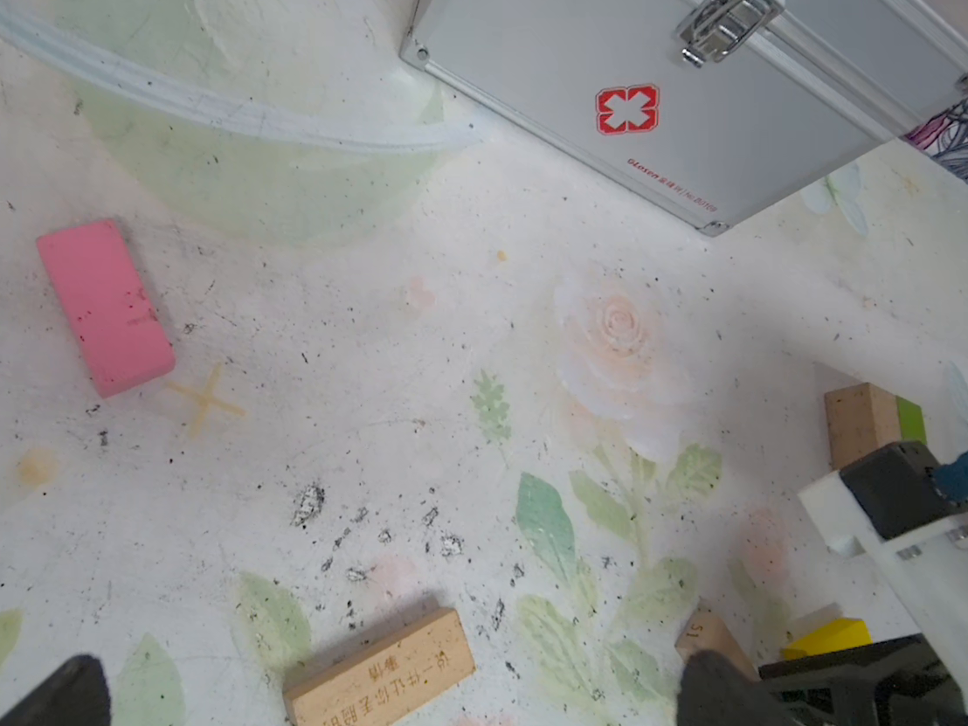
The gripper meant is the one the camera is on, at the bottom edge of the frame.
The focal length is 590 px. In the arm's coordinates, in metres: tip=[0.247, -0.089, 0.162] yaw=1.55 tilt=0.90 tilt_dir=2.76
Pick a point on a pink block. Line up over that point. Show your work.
Pink block: at (124, 347)
Spot straight below the gripper: (229, 636)
Offset right in the picture: about -0.050 m
Offset up in the picture: about 0.096 m
Picture right, in the arm's axes = (cos(yaw), sin(yaw)) = (cos(1.55), sin(1.55)) = (0.021, 1.000)
Picture up, in the arm's axes = (-sin(yaw), cos(yaw)) = (-1.000, 0.021)
Move = offset right * picture right + offset up * picture up = -0.050 * (0.021, 1.000) + 0.096 * (-1.000, 0.021) = (-0.097, -0.048) m
Target = tip + move = (0.247, -0.089) + (-0.097, -0.048) = (0.150, -0.137) m
Distance to move = sqrt((-0.097)^2 + (-0.048)^2) = 0.108 m
Lined up to begin with (within 0.02 m)? 0.108 >= 0.02, so no
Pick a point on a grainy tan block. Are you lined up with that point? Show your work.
Grainy tan block: at (415, 664)
Spot straight below the gripper: (229, 636)
Offset right in the picture: about 0.071 m
Offset up in the picture: about -0.012 m
Picture right, in the arm's axes = (cos(yaw), sin(yaw)) = (cos(1.55), sin(1.55)) = (0.021, 1.000)
Picture up, in the arm's axes = (-sin(yaw), cos(yaw)) = (-1.000, 0.021)
Move = offset right * picture right + offset up * picture up = 0.071 * (0.021, 1.000) + (-0.012) * (-1.000, 0.021) = (0.013, 0.071) m
Target = tip + move = (0.247, -0.089) + (0.013, 0.071) = (0.260, -0.018) m
Distance to move = sqrt(0.013^2 + 0.071^2) = 0.072 m
Lined up (within 0.02 m)? 0.072 >= 0.02, so no
